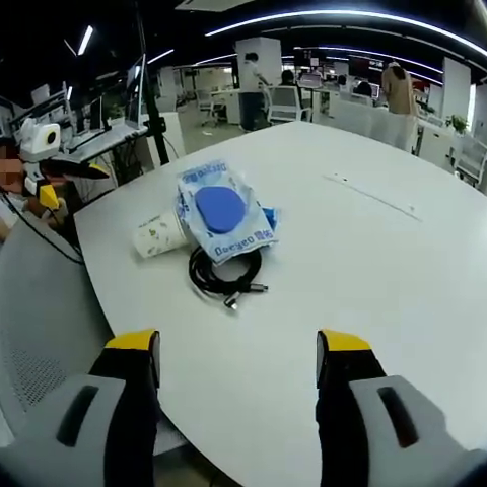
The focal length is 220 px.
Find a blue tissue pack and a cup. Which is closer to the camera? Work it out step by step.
Blue tissue pack: pixel (218, 208), depth ≈ 35.1 cm
Cup: pixel (159, 235), depth ≈ 31.8 cm
Comparison: 31.8 < 35.1
Closer to the camera: cup
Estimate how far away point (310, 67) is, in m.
2.476
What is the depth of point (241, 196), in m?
0.369
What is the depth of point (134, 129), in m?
0.567
